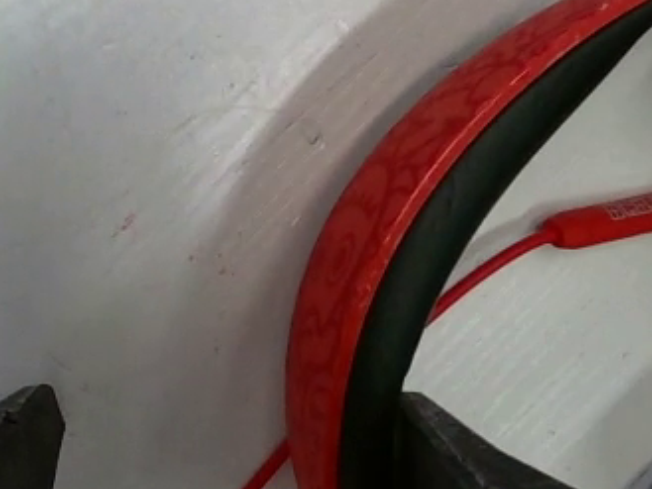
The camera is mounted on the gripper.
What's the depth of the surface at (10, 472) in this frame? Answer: around 112 millimeters
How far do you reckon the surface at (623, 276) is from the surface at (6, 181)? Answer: around 138 millimeters
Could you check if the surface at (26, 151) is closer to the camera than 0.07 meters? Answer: no
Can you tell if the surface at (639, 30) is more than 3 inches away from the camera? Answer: yes
